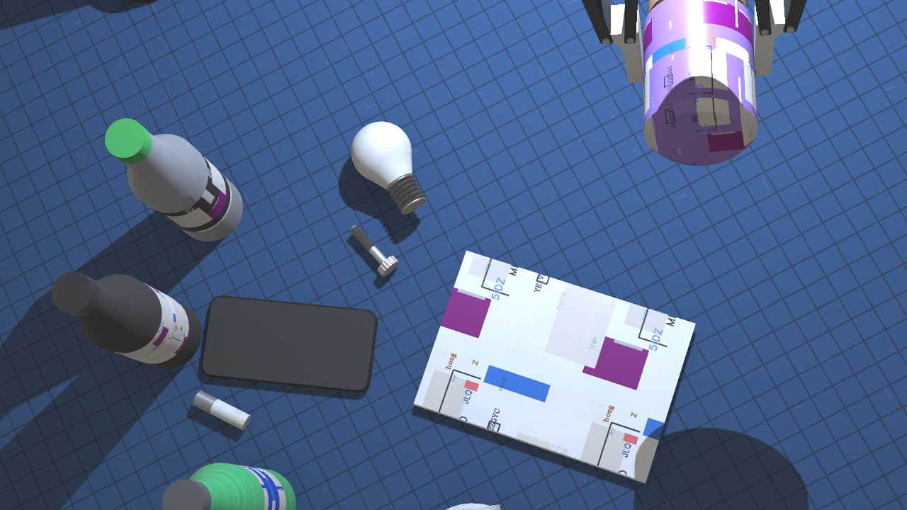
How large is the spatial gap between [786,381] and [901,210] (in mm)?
178

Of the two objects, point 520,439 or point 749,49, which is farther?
point 520,439

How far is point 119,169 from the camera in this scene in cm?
122.8

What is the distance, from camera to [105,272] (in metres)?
1.210

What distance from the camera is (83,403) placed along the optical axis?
1.189 m

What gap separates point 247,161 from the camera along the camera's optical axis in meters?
1.217

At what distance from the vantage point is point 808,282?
3.772 ft

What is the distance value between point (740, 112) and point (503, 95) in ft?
1.332

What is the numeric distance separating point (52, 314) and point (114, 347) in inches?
7.27

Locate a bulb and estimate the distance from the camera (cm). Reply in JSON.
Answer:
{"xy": [387, 163], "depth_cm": 115.6}

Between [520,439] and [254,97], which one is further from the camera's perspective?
[254,97]

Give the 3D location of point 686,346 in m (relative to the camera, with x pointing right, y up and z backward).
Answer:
(0.197, -0.077, -1.140)

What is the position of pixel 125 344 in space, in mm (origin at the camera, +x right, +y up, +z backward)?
(-255, -70, -1049)

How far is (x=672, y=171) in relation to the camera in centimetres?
117.9

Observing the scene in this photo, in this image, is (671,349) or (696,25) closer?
(696,25)

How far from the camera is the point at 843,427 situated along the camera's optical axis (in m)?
1.124

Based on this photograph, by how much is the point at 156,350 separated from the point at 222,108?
0.248m

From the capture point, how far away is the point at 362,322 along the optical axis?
3.842 ft

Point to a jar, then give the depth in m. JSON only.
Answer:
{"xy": [699, 80], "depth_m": 0.827}
